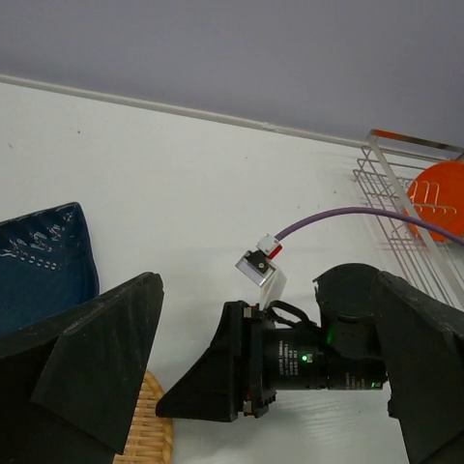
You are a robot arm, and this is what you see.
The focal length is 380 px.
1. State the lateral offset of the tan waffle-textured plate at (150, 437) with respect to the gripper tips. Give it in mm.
114mm left.
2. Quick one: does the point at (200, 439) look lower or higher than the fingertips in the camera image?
Lower.
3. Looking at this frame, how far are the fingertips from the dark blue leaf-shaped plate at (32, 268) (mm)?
Approximately 350mm.
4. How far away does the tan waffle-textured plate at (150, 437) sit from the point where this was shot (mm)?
Approximately 342mm.
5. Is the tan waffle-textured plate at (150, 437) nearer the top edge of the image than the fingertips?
No.
